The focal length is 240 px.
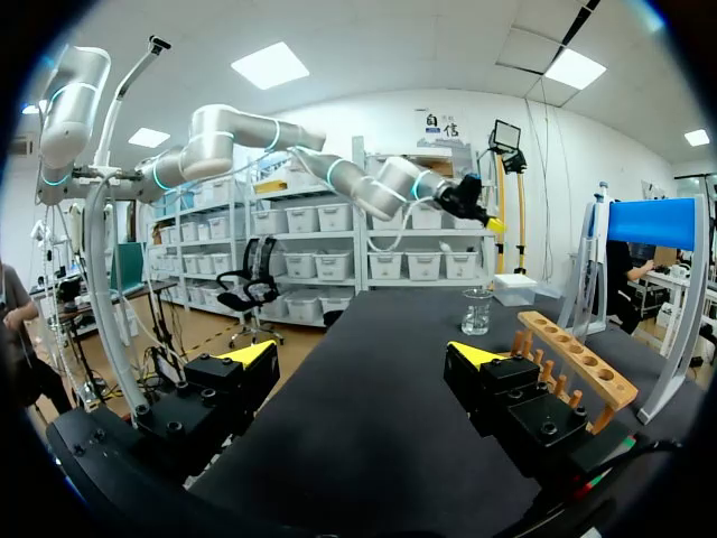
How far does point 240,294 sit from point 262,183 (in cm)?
114.4

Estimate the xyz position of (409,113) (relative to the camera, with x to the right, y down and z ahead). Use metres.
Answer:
(0.512, -1.633, 2.211)

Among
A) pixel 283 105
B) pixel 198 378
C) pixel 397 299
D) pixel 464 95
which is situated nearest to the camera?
pixel 198 378

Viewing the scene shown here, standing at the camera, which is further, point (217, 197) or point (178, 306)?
point (178, 306)

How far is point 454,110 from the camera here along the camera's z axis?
6.895ft

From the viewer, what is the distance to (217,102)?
1.993 meters

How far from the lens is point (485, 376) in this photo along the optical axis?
0.221 feet

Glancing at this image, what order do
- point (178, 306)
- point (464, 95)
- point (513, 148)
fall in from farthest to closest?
point (178, 306) > point (464, 95) > point (513, 148)

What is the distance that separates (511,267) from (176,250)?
4373 millimetres

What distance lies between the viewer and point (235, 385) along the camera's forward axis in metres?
0.066

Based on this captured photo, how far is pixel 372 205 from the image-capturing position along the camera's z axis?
0.626m

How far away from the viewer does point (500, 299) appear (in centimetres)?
59.6

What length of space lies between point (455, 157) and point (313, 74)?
1.745 meters

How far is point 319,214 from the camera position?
2031 mm

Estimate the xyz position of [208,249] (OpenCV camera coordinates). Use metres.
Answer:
(-2.104, -0.169, 2.738)

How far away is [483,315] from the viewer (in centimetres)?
41.2

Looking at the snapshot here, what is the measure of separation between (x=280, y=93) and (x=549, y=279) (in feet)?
12.373

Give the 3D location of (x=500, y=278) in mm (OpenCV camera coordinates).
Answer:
(404, 49, 613)

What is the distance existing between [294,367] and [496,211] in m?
1.988

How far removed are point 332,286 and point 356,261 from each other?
609mm

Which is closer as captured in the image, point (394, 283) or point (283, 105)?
point (394, 283)

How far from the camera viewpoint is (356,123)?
2342mm
